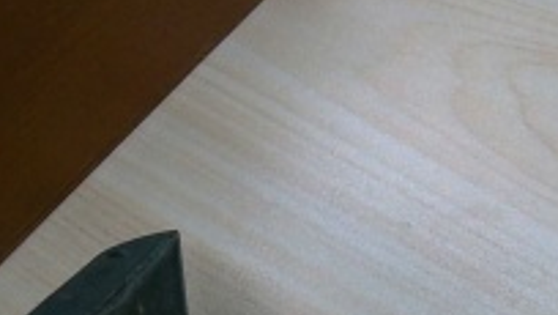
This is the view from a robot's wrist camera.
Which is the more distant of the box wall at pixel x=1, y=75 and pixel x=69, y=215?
Pixel x=69, y=215.
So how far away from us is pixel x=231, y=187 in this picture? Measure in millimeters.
121 millimeters.
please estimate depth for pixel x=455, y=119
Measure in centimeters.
12.3 centimeters.
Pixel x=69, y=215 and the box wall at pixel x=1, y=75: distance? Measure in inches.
1.2 inches.
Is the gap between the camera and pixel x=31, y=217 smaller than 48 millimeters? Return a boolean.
False
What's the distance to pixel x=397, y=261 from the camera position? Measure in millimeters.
106 millimeters.
